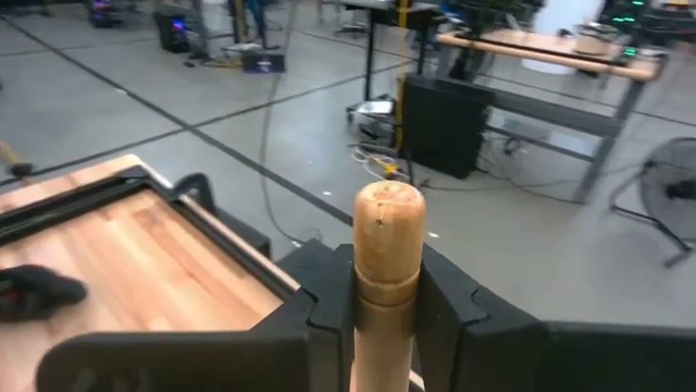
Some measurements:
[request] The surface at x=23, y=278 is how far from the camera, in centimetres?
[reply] 47.1 cm.
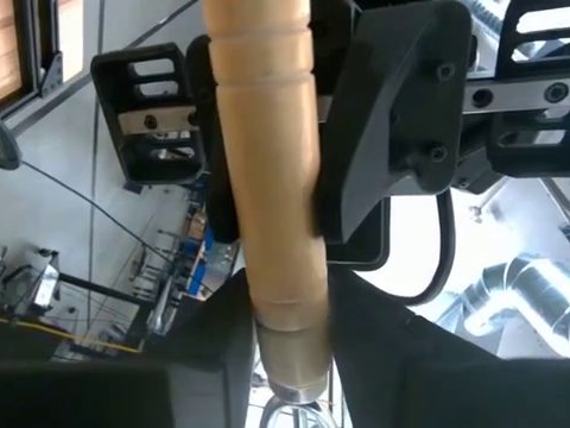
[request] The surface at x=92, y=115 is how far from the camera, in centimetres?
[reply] 286.4 cm.
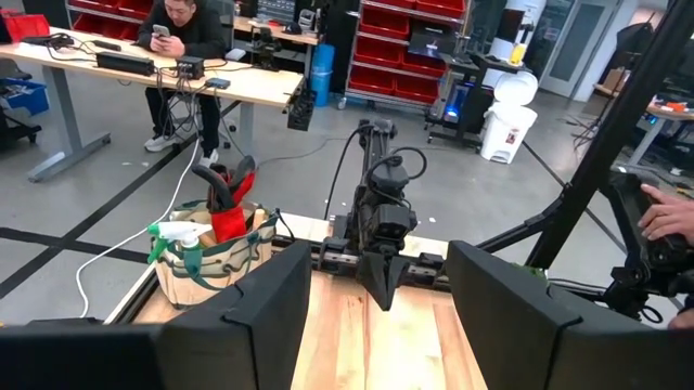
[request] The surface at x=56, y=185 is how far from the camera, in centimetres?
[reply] 218.5 cm.
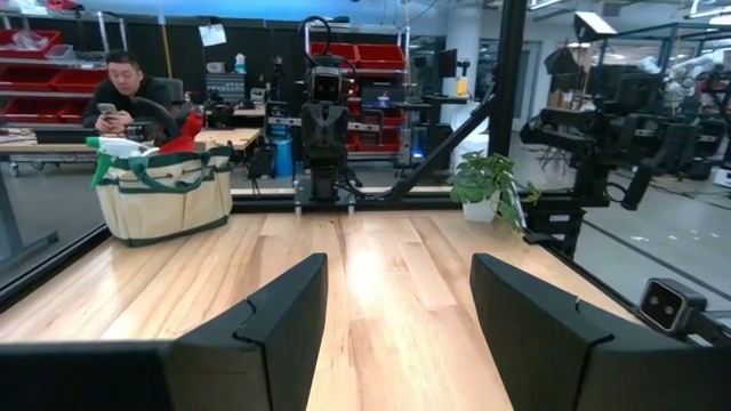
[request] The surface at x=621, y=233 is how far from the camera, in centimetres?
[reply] 301.1 cm.
